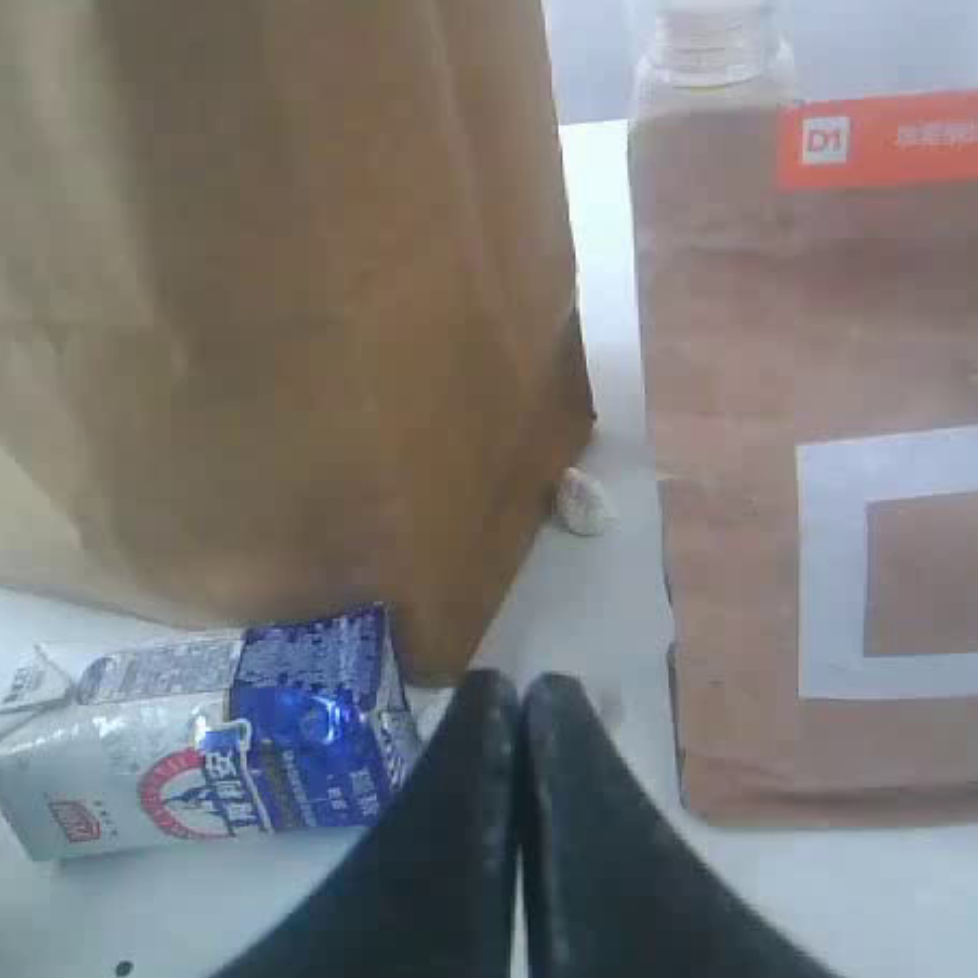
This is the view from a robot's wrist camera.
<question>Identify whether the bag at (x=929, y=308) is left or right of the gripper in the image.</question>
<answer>Right</answer>
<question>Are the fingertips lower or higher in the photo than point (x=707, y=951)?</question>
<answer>Higher</answer>
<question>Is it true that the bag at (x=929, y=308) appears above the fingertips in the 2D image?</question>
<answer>Yes</answer>
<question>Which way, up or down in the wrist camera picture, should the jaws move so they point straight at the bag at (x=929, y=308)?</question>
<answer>Up</answer>
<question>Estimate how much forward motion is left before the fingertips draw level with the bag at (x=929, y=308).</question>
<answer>0.098 m</answer>
